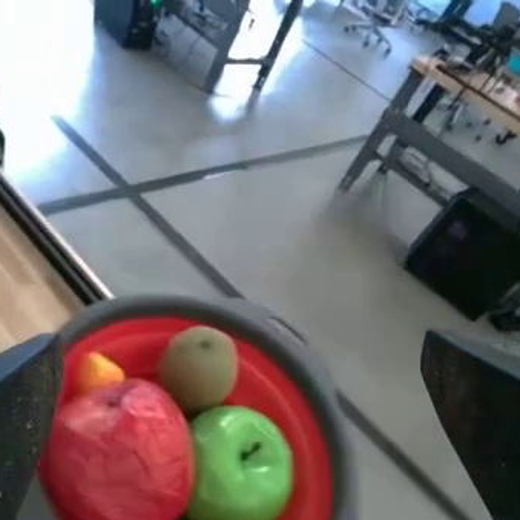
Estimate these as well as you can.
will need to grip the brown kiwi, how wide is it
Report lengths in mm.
49 mm
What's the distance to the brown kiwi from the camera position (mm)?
308 mm
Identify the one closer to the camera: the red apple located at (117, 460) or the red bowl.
the red apple
